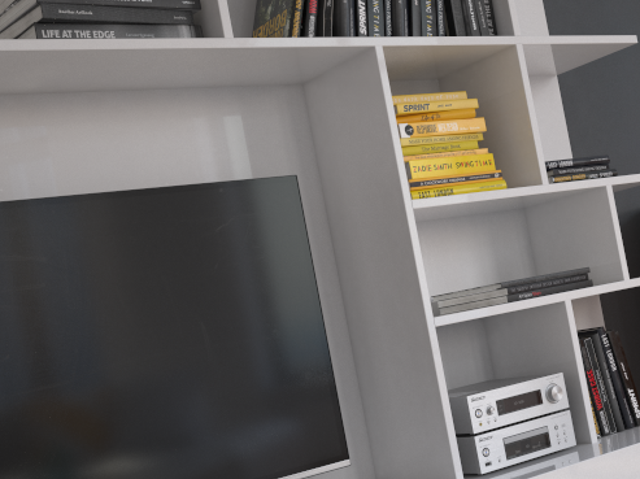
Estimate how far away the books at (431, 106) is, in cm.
267.5
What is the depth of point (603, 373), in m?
2.790
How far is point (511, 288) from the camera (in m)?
2.726
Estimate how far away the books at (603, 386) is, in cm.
279.7
